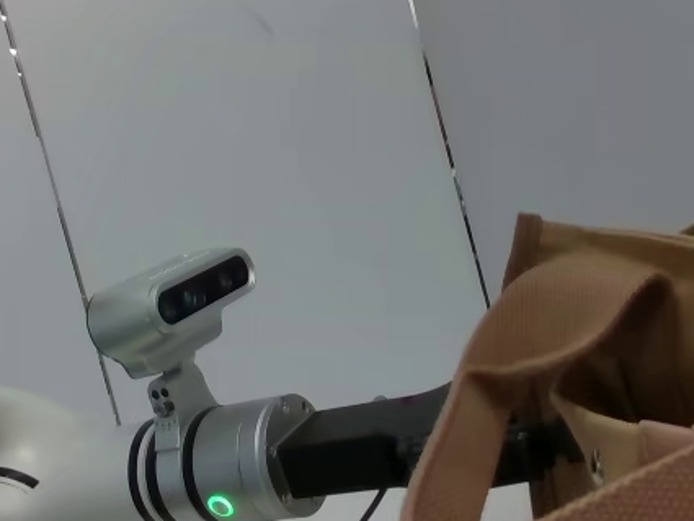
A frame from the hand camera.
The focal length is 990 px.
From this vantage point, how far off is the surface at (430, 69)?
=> approx. 103.1 centimeters
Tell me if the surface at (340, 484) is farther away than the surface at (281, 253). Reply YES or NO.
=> NO
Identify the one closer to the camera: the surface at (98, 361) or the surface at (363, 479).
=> the surface at (363, 479)
